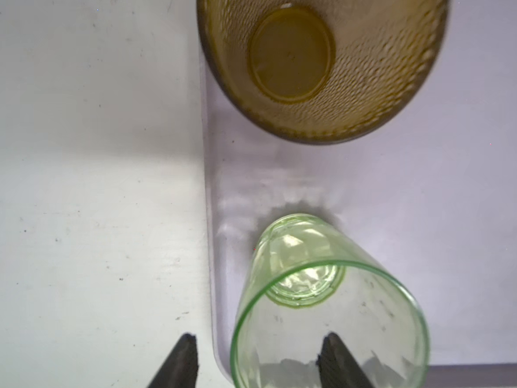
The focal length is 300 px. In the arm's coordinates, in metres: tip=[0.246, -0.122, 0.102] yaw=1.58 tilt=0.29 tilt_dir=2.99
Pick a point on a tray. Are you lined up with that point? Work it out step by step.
Tray: at (510, 199)
Going straight down, the gripper lands at: (250, 241)
Offset right in the image ~ 0.155 m
Offset up in the image ~ 0.024 m
Image right, in the arm's axes = (cos(yaw), sin(yaw)) = (cos(1.58), sin(1.58)) = (-0.009, 1.000)
Image up, in the arm's axes = (-sin(yaw), cos(yaw)) = (-1.000, -0.009)
Move = offset right * image right + offset up * image up = 0.155 * (-0.009, 1.000) + 0.024 * (-1.000, -0.009) = (-0.025, 0.155) m
New position = tip + move = (0.246, -0.122) + (-0.025, 0.155) = (0.221, 0.033) m
Length of the move = sqrt((-0.025)**2 + 0.155**2) = 0.157 m
Lined up (within 0.02 m)? 0.157 >= 0.02, so no
